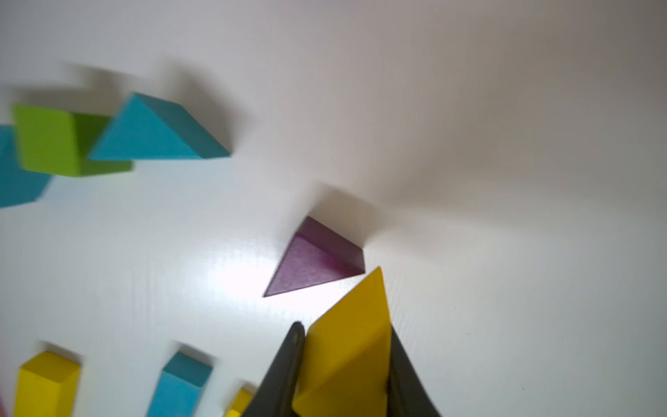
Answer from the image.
Question: Next, the distance between the spot at (587, 36) and the purple wedge at pixel (314, 263). No need to be exact. Reply in plain English.
Answer: Around 18 cm.

Question: the depth at the purple wedge at pixel (314, 263)? No need to be exact. Reply in plain English.
Answer: I'd say 12 cm.

Question: Which is the closer of the two, the spot at (151, 30) or the spot at (144, 360)? Reply in plain English.
Answer: The spot at (151, 30) is in front.

Question: In this picture, how far from the camera is the spot at (521, 299)? No need to be exact. Reply in plain English.
Answer: Its depth is about 15 cm.

Question: What depth does the camera see the spot at (479, 294) at? No need to be exact. Reply in plain English.
Answer: I'd say 15 cm.

Question: what depth is the spot at (425, 186) at
No need to be exact. Reply in plain English.
Answer: I'd say 14 cm.

